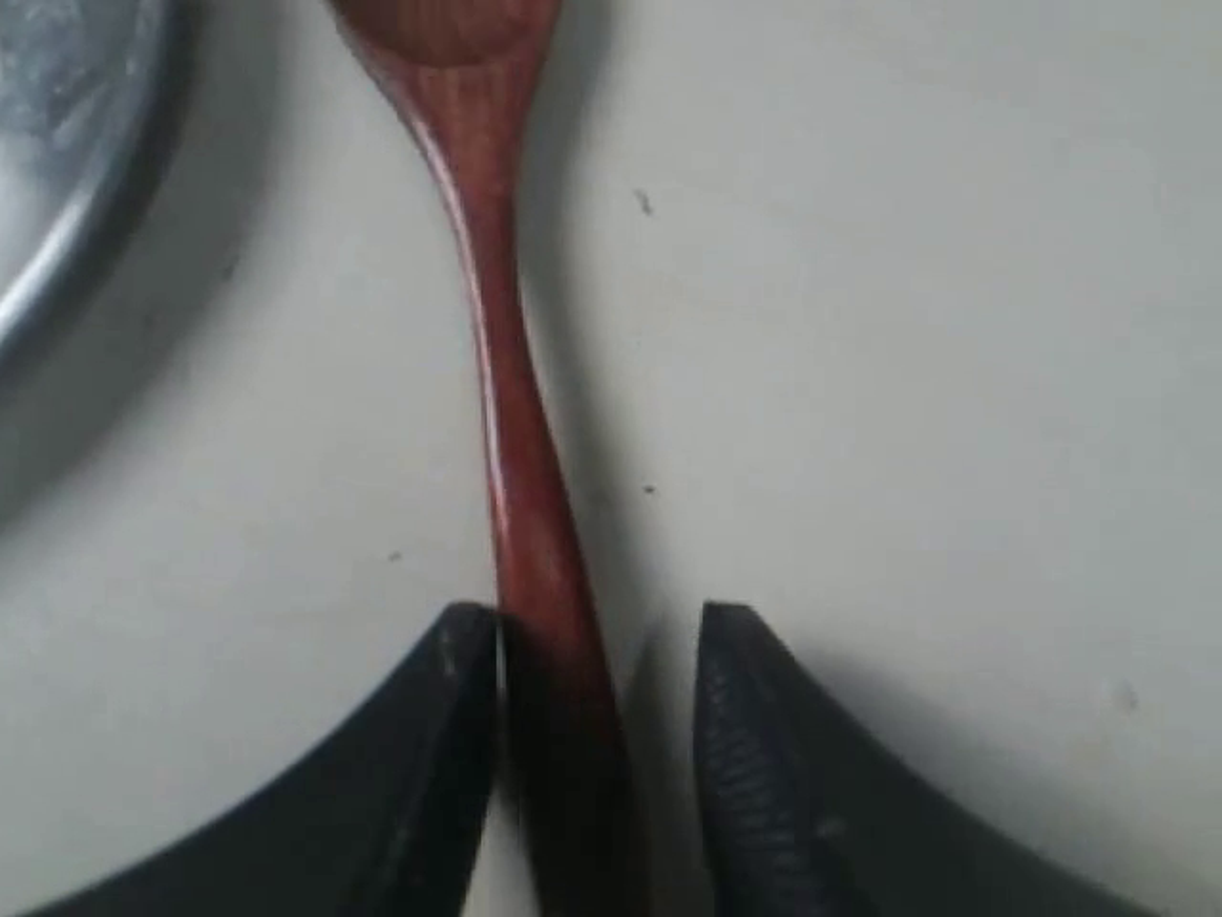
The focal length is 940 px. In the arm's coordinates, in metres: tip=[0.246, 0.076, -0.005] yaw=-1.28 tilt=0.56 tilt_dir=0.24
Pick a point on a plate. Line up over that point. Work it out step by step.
Plate: at (79, 58)
Going straight down, the gripper lands at: (603, 670)
Gap right in the picture ≈ -0.080 m
Gap up in the picture ≈ 0.089 m
Picture right, in the arm's axes = (cos(yaw), sin(yaw)) = (cos(-1.28), sin(-1.28)) = (0.287, -0.958)
Picture up, in the arm's axes = (-sin(yaw), cos(yaw)) = (0.958, 0.287)
Move = gap right · picture right + gap up · picture up = -0.080 · (0.287, -0.958) + 0.089 · (0.958, 0.287) = (0.062, 0.102) m
Target = tip + move = (0.246, 0.076) + (0.062, 0.102) = (0.308, 0.178) m
Distance to move = √(0.062² + 0.102²) = 0.119 m
Lined up before the move (within 0.02 m)? 0.119 ≥ 0.02, so no
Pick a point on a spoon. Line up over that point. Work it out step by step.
Spoon: at (455, 65)
Going straight down, the gripper lands at: (603, 670)
Gap right in the picture ≈ -0.024 m
Gap up in the picture ≈ 0.088 m
Picture right, in the arm's axes = (cos(yaw), sin(yaw)) = (cos(-1.28), sin(-1.28)) = (0.287, -0.958)
Picture up, in the arm's axes = (-sin(yaw), cos(yaw)) = (0.958, 0.287)
Move = gap right · picture right + gap up · picture up = -0.024 · (0.287, -0.958) + 0.088 · (0.958, 0.287) = (0.077, 0.048) m
Target = tip + move = (0.246, 0.076) + (0.077, 0.048) = (0.323, 0.124) m
Distance to move = √(0.077² + 0.048²) = 0.091 m
Lined up before the move (within 0.02 m)? 0.091 ≥ 0.02, so no
